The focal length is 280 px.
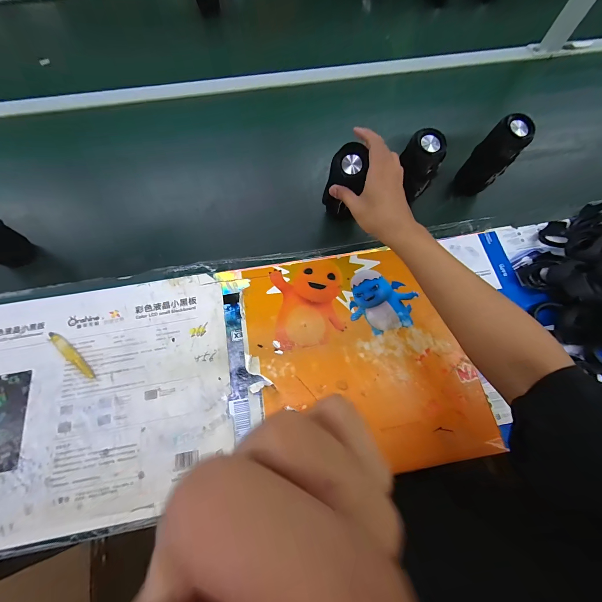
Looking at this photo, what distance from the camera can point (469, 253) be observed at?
53.5 cm

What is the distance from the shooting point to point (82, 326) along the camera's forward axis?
1.597 ft

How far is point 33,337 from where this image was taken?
48.1cm

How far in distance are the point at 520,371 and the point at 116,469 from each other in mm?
563

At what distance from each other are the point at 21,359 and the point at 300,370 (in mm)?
467

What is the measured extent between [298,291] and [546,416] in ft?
1.20

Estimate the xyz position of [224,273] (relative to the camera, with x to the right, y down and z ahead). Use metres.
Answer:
(-0.144, -0.051, 0.523)

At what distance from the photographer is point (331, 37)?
3.427 feet

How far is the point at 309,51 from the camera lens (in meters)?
1.07

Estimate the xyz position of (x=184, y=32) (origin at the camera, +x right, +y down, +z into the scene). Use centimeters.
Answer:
(-37.9, -87.2, 90.0)

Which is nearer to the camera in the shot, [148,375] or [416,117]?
[148,375]

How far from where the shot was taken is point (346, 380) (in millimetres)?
456

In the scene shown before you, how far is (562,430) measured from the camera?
0.857 feet

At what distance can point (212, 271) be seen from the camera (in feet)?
1.72

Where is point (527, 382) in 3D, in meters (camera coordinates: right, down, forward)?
(0.260, 0.093, 0.317)

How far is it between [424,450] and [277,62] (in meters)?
1.35

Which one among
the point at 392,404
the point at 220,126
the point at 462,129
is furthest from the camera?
the point at 462,129

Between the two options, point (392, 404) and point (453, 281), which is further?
point (392, 404)

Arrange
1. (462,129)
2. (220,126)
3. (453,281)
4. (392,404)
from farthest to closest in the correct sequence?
(462,129) → (220,126) → (392,404) → (453,281)

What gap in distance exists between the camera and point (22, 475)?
40.8 cm

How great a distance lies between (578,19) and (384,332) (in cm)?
98.7

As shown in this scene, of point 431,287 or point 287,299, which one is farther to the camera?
point 287,299

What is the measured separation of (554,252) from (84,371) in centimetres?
85.9
